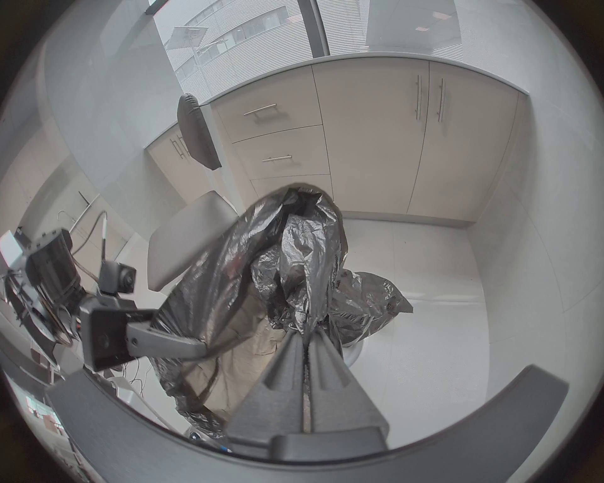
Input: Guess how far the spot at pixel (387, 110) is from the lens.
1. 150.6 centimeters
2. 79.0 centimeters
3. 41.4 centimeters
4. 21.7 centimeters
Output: 3
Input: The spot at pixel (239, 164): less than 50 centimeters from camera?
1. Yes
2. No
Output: 2
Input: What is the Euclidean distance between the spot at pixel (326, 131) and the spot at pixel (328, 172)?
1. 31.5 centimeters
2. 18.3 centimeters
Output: 2
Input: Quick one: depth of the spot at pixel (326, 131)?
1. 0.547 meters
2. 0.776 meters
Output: 1
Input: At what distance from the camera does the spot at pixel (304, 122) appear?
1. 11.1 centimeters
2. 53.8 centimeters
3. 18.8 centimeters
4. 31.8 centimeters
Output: 2
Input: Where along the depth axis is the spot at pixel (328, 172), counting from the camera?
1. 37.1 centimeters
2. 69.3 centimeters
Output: 2
